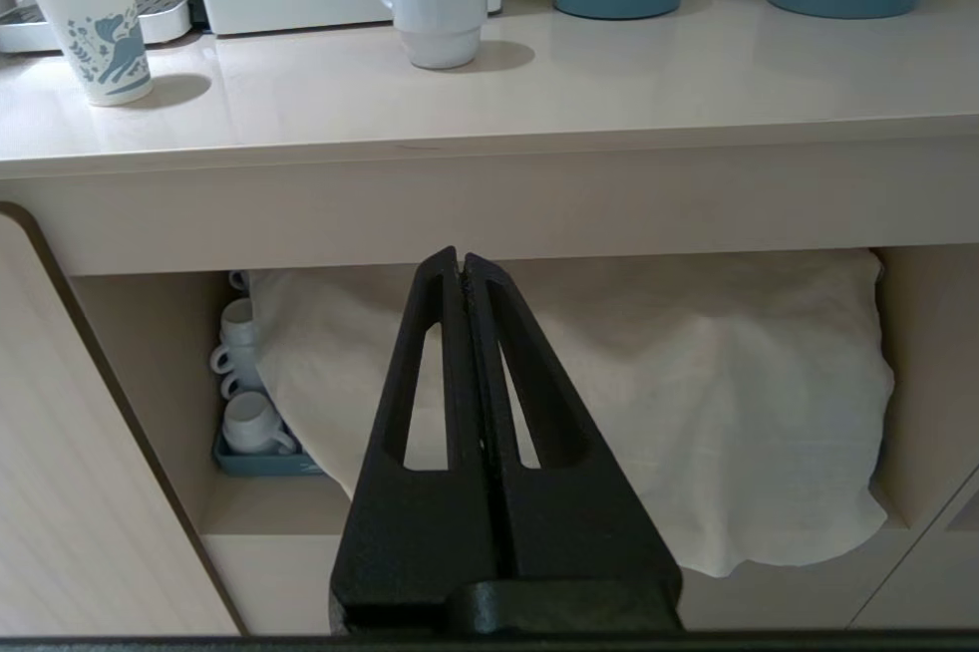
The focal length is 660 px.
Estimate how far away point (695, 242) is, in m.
0.488
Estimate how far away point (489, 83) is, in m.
0.504
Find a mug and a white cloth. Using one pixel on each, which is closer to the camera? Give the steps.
Mug: pixel (255, 436), depth ≈ 80.6 cm
White cloth: pixel (716, 346), depth ≈ 68.7 cm
Compare the depths: 68.7 < 80.6
Answer: white cloth
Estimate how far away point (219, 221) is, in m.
0.486
